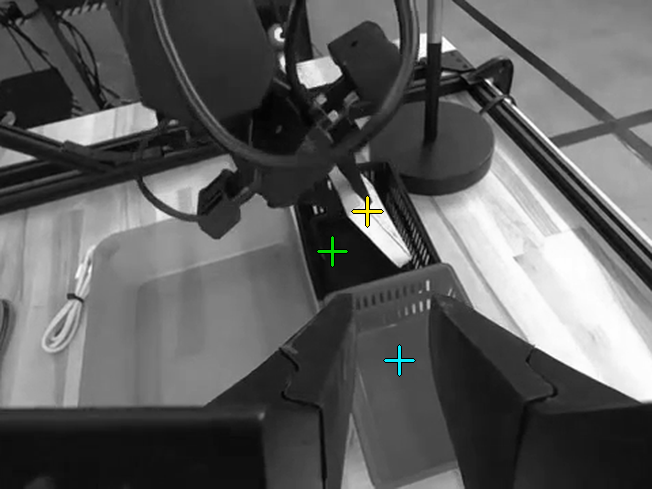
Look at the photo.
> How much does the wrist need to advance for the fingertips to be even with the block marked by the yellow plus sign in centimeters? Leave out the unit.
24.8
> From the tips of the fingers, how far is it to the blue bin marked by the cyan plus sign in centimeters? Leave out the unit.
28.7
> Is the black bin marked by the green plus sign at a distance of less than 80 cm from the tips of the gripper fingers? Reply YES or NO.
YES.
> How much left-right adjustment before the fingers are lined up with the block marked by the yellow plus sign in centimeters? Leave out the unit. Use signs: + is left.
0.3
